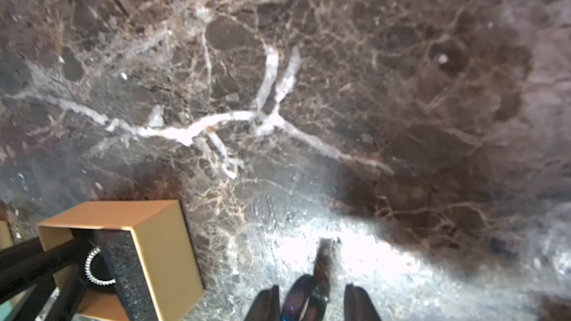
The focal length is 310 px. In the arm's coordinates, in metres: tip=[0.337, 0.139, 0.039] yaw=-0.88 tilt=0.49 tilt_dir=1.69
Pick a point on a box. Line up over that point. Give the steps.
Box: at (152, 220)
Spot straight below the gripper: (337, 256)
Gap right in the picture ≈ -0.081 m
Gap up in the picture ≈ 0.004 m
Picture right, in the arm's axes = (cos(yaw), sin(yaw)) = (cos(-0.88), sin(-0.88)) = (0.637, -0.771)
Picture up, in the arm's axes = (-sin(yaw), cos(yaw)) = (0.771, 0.637)
Move = gap right · picture right + gap up · picture up = -0.081 · (0.637, -0.771) + 0.004 · (0.771, 0.637) = (-0.049, 0.065) m
Goal = tip + move = (0.337, 0.139) + (-0.049, 0.065) = (0.288, 0.204) m
Distance to move = √((-0.049)² + 0.065²) = 0.081 m
Lined up before the move (within 0.02 m)? 0.081 ≥ 0.02, so no
